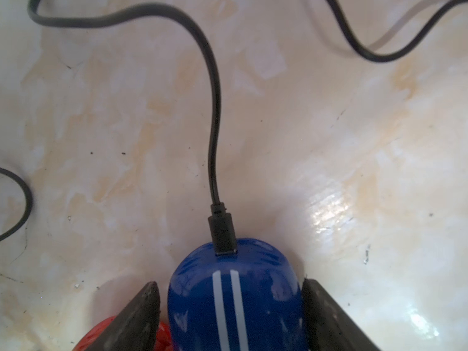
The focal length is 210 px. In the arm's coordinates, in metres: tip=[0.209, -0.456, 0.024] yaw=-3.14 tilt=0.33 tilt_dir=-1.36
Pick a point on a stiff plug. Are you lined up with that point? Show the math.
Stiff plug: at (222, 231)
Going straight down, the gripper lands at: (226, 296)
Error right in the image ≈ -0.001 m
Error up in the image ≈ 0.031 m
Image right, in the arm's axes = (cos(yaw), sin(yaw)) = (cos(-3.14), sin(-3.14)) = (-1.000, -0.002)
Image up, in the arm's axes = (-sin(yaw), cos(yaw)) = (0.002, -1.000)
Move = error right × image right + error up × image up = -0.001 × (-1.000, -0.002) + 0.031 × (0.002, -1.000) = (0.001, -0.031) m
New position = tip + move = (0.209, -0.456) + (0.001, -0.031) = (0.210, -0.487) m
Length of the move = √(0.001² + (-0.031)²) = 0.031 m
Lined up (within 0.02 m)? 0.031 ≥ 0.02, so no
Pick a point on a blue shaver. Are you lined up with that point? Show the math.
Blue shaver: at (262, 309)
Going straight down, the gripper lands at: (226, 296)
Error right in the image ≈ 0.015 m
Error up in the image ≈ 0.009 m, ignoring height (the point only appears below the landing spot because of the viewpoint)
Image right, in the arm's axes = (cos(yaw), sin(yaw)) = (cos(-3.14), sin(-3.14)) = (-1.000, -0.002)
Image up, in the arm's axes = (-sin(yaw), cos(yaw)) = (0.002, -1.000)
Move = error right × image right + error up × image up = 0.015 × (-1.000, -0.002) + 0.009 × (0.002, -1.000) = (-0.015, -0.009) m
New position = tip + move = (0.209, -0.456) + (-0.015, -0.009) = (0.194, -0.465) m
Length of the move = √((-0.015)² + (-0.009)²) = 0.017 m
Lined up (within 0.02 m)? 0.017 < 0.02, so yes
